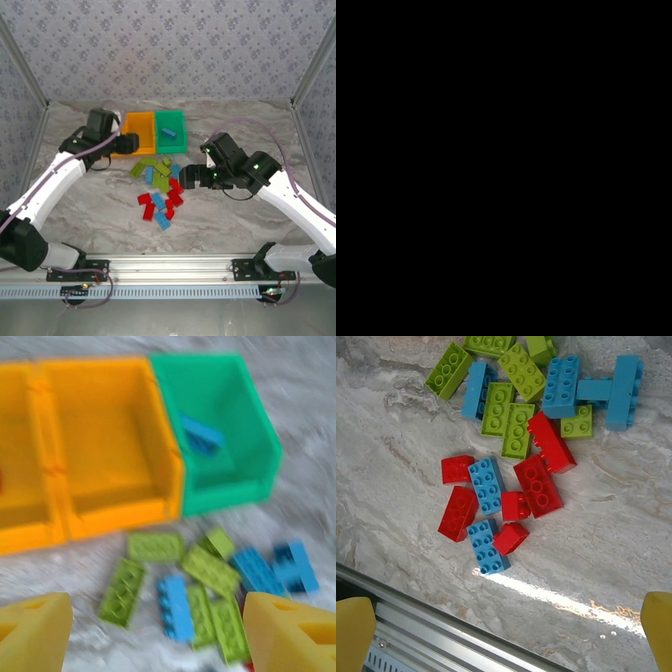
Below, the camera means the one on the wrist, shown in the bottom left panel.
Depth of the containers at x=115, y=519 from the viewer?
Around 0.279 m.
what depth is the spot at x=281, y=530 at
Around 0.375 m.
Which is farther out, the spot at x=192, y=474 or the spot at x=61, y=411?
The spot at x=61, y=411.
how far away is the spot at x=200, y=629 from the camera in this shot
Around 0.298 m.
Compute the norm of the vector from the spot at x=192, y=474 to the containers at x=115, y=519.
Around 0.091 m.
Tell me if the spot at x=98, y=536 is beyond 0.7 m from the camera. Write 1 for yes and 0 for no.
0
